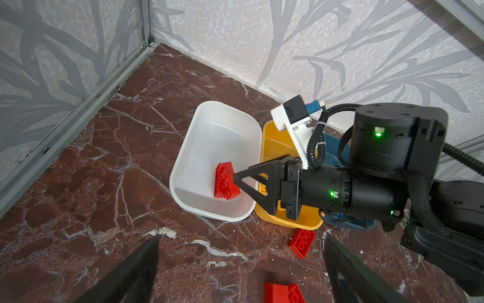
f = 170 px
Would the red lego located at column 301, row 242 survive a crop that discards everything to the right of the gripper? -> no
Measuring the gap starting at the gripper and ending at the red lego located at column 301, row 242, which direction would the ruler point, from the camera's view, right or left? -> right
